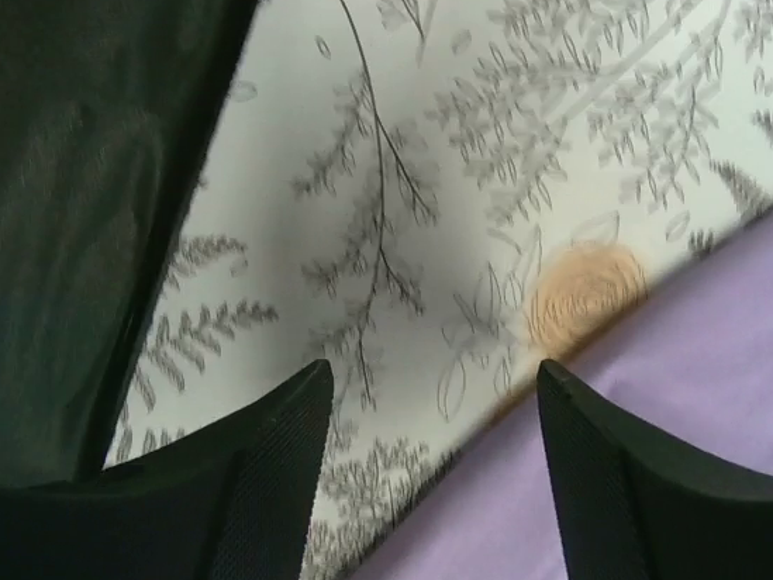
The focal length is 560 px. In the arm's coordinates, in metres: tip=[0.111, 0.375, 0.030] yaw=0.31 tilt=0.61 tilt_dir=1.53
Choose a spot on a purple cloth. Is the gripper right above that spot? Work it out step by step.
Purple cloth: pixel (755, 356)
Going straight down, the gripper lands at: (423, 352)
Gap right in the image ~ 0.117 m
Gap up in the image ~ -0.012 m
Image right, in the arm's axes = (cos(yaw), sin(yaw)) = (cos(0.31), sin(0.31)) = (0.952, 0.305)
Image up, in the arm's axes = (-sin(yaw), cos(yaw)) = (-0.305, 0.952)
Move = gap right * image right + gap up * image up = 0.117 * (0.952, 0.305) + (-0.012) * (-0.305, 0.952) = (0.115, 0.024) m
Target = tip + move = (0.111, 0.375) + (0.115, 0.024) = (0.226, 0.399) m
Distance to move = sqrt(0.115**2 + 0.024**2) = 0.117 m
Lined up (within 0.02 m)? 0.117 >= 0.02, so no
